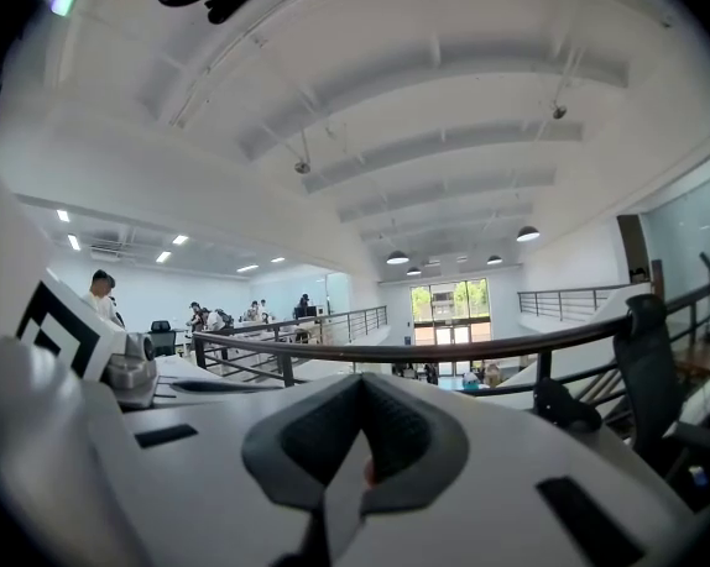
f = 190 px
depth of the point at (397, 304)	7.19 metres
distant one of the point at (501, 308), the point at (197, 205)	The point at (501, 308)
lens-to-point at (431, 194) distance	4.05 metres
